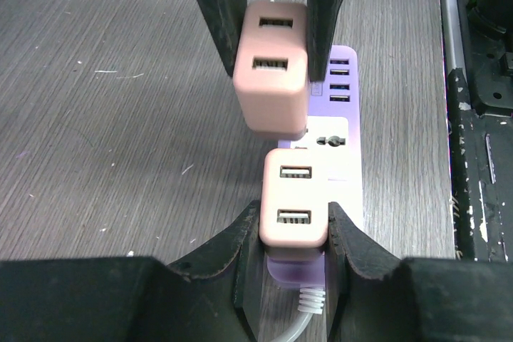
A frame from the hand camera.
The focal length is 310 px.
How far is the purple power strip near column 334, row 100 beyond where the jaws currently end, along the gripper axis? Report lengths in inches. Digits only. 3
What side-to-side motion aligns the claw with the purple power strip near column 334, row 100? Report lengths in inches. right by 1
